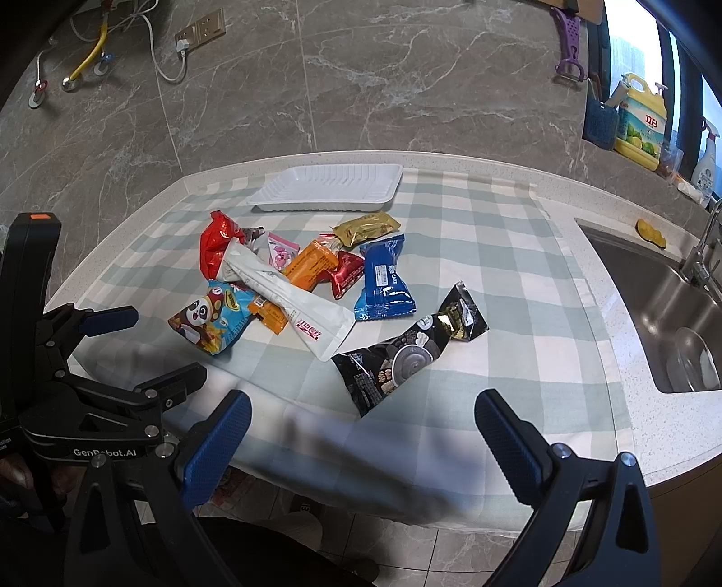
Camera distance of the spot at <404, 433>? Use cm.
about 19.9 cm
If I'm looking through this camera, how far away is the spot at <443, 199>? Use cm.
about 46.3 cm
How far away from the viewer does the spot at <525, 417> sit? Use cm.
about 19.0 cm
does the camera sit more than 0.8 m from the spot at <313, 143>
no
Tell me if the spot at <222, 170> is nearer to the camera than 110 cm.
yes
